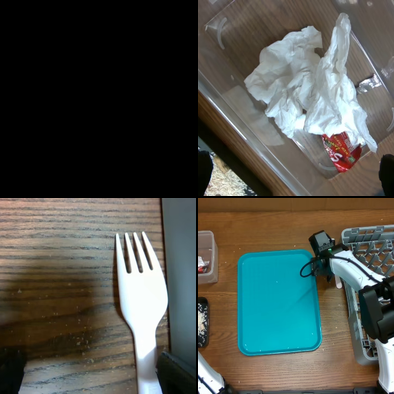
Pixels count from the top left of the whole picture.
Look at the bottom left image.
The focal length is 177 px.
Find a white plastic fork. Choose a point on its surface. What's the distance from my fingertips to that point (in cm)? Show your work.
Where the fingertips would meet: at (89, 360), depth ≈ 9.5 cm
White plastic fork: at (141, 301), depth ≈ 10.0 cm
Forward = object depth − fingertip depth = 10.0 − 9.5 = 0.5 cm
Right of the fingertips ≈ 3.0 cm
Down from the fingertips ≈ -3.1 cm
Straight-line distance = √(forward² + right² + down²) = √(0.5² + 3.0² + (-3.1)²) = 4.3 cm
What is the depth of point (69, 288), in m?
0.098
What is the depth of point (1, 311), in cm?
9.4
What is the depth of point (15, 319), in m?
0.095
